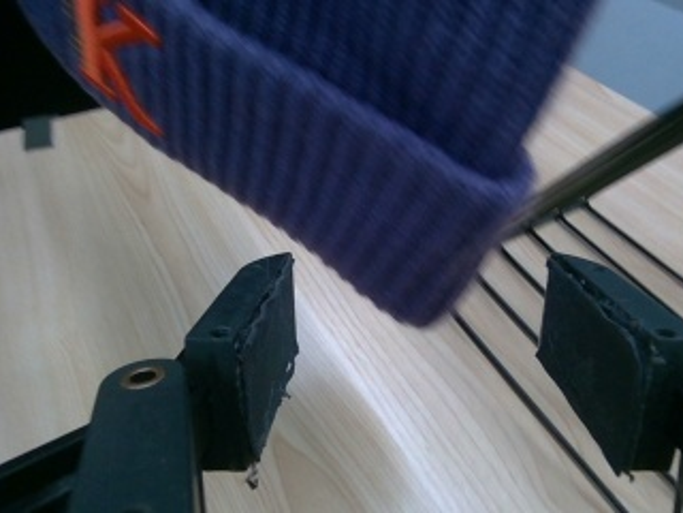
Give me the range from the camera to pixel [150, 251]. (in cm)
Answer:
32.0 centimeters
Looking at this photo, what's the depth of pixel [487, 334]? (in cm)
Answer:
27.4 centimeters
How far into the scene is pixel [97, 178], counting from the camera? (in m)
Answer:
0.371 meters
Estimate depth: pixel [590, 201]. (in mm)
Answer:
357 millimeters
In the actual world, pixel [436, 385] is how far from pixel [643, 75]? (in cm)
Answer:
143.8 centimeters
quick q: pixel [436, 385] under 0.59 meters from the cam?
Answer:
yep
